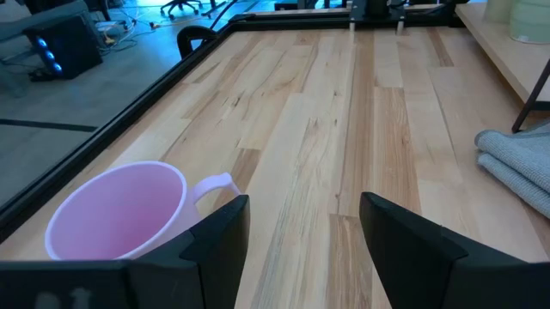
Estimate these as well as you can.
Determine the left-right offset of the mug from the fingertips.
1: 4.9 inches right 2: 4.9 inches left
2
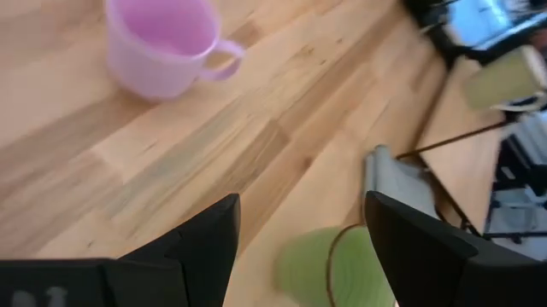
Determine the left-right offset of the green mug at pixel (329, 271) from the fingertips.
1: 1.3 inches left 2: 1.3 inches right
2
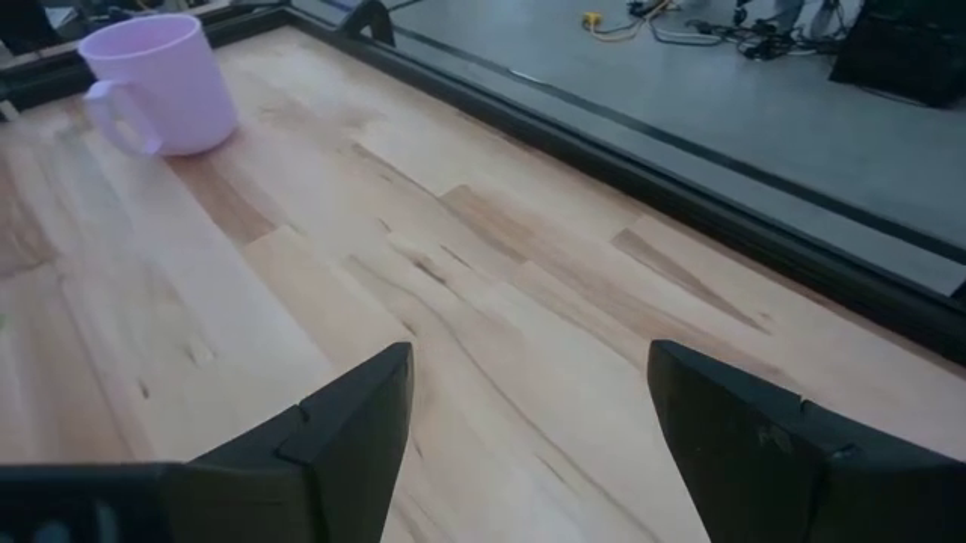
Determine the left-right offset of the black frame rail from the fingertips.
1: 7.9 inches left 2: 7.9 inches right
2
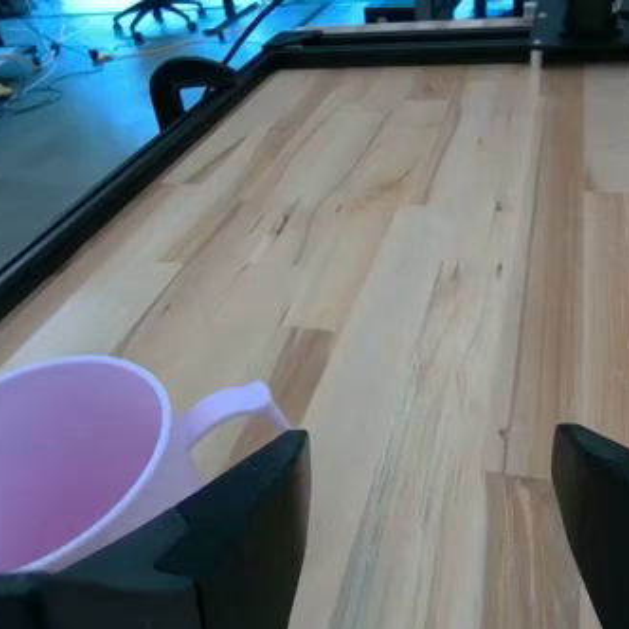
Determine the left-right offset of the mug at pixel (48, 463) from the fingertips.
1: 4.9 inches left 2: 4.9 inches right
1
